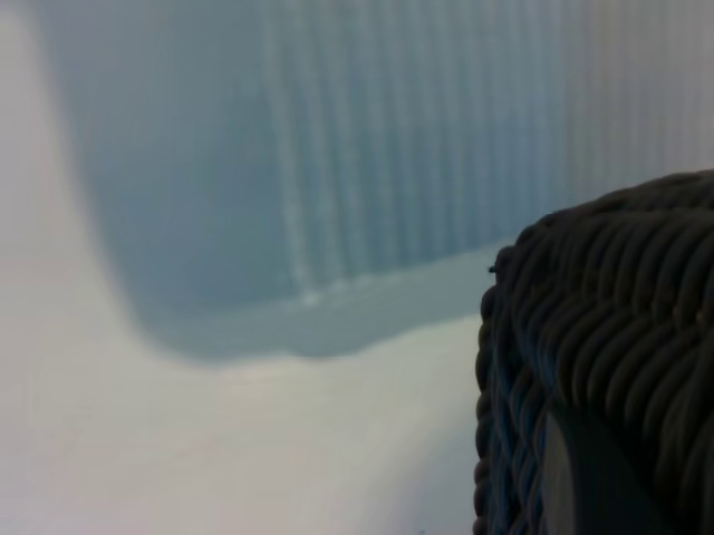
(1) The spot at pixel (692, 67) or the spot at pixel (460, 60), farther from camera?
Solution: the spot at pixel (692, 67)
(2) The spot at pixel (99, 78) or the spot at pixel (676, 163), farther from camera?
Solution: the spot at pixel (676, 163)
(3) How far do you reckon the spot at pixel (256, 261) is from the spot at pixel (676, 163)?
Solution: 7.9 inches
